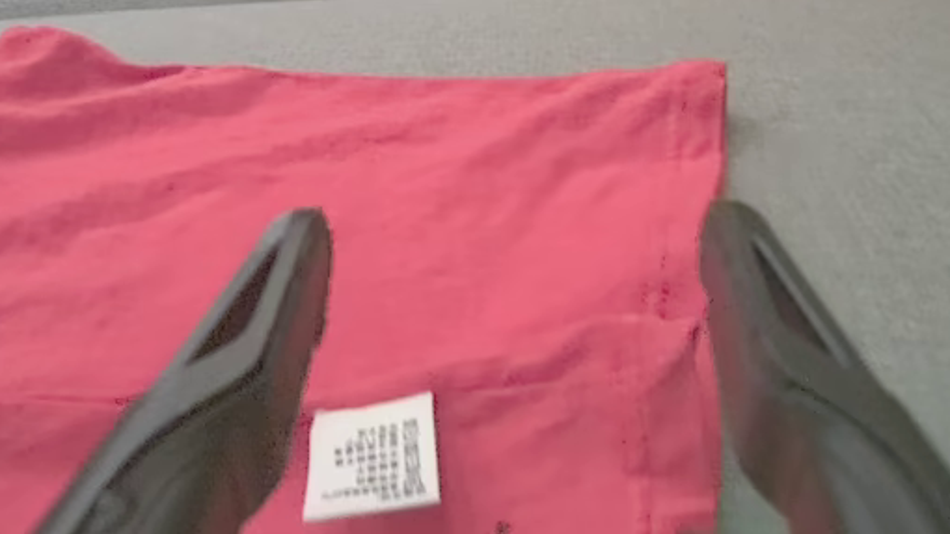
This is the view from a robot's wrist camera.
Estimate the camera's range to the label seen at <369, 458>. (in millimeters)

Approx. 182 mm.

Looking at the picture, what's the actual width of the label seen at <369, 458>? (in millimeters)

Approx. 26 mm.

